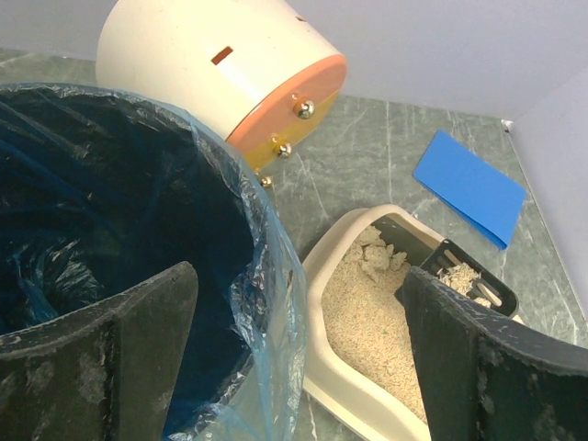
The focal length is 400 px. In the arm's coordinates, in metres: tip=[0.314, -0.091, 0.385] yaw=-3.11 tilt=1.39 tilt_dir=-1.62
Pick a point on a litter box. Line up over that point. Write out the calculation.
Litter box: pixel (366, 408)
Going straight down, the gripper lands at: (235, 327)
Error right in the image ≈ 0.197 m
Error up in the image ≈ -0.030 m
Image right, in the arm's axes = (cos(yaw), sin(yaw)) = (cos(-3.11), sin(-3.11)) = (-1.000, -0.032)
Image up, in the arm's axes = (-sin(yaw), cos(yaw)) = (0.032, -1.000)
Move = error right * image right + error up * image up = 0.197 * (-1.000, -0.032) + (-0.030) * (0.032, -1.000) = (-0.198, 0.024) m
New position = tip + move = (0.314, -0.091) + (-0.198, 0.024) = (0.116, -0.067) m
Distance to move = sqrt((-0.198)^2 + 0.024^2) = 0.199 m
Lined up before the move (within 0.02 m)? 0.199 >= 0.02, so no
